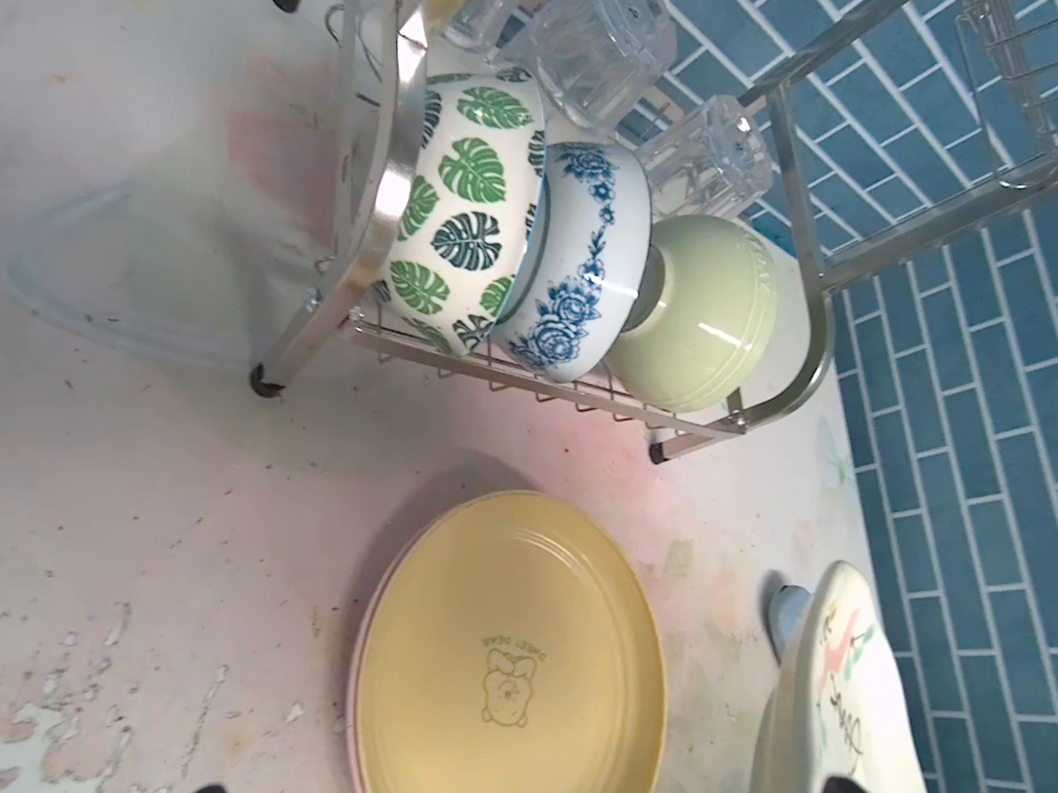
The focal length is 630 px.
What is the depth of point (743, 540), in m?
0.574
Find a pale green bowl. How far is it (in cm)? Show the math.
Position in the image: (695, 345)
Opposite edges: (657, 299), (768, 341)
Size in pixels = sqrt((768 - 657)**2 + (341 - 299)**2) = 119 px
Real size ~ 7.0 cm
Distance from the camera = focal length * real size / size in pixels = 630 * 7.0 / 119 = 37.1 cm
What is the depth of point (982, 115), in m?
0.643
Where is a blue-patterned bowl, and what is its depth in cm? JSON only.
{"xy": [558, 330], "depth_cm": 29.8}
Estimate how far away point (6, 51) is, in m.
0.279
